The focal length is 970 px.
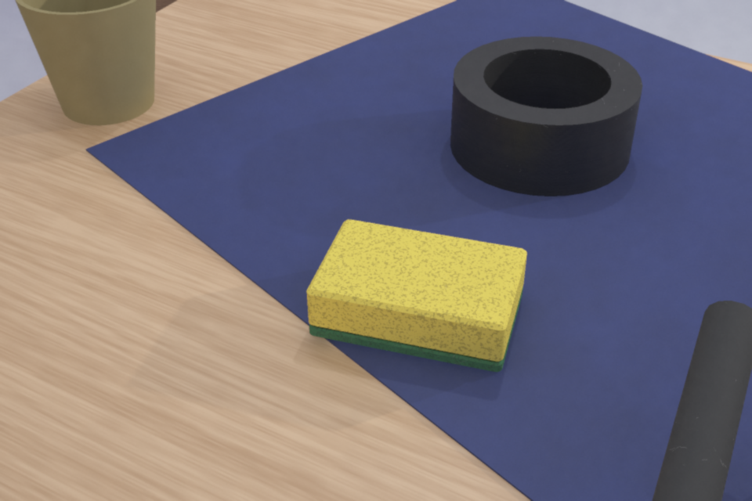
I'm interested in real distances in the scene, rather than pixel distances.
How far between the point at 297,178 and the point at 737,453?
0.965ft

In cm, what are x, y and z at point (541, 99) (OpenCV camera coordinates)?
(10.8, -9.9, 63.4)

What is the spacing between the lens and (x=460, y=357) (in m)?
0.455

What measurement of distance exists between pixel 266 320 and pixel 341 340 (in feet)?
0.139

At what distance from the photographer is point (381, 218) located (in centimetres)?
55.2

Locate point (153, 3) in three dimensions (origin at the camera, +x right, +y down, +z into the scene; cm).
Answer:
(-14.1, -15.6, 61.6)

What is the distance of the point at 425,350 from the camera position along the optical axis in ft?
1.505

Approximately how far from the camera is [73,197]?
0.573m

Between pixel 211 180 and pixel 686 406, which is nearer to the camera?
pixel 686 406

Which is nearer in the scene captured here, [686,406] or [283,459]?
[686,406]

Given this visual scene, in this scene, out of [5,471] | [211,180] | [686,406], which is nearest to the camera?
[686,406]

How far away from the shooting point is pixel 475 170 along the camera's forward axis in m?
0.581

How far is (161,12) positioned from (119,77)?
0.593 ft

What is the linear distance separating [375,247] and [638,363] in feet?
0.452

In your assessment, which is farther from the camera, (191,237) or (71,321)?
(191,237)

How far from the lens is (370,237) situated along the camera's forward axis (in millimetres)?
489

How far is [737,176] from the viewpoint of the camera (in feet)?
1.915

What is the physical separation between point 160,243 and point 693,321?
28.4 cm

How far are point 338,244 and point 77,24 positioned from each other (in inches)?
9.02

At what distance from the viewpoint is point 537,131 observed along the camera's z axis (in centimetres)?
54.3

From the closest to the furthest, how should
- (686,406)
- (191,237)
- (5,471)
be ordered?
1. (686,406)
2. (5,471)
3. (191,237)

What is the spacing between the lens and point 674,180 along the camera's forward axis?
581mm

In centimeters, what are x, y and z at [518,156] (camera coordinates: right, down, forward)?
(8.2, -5.4, 55.6)
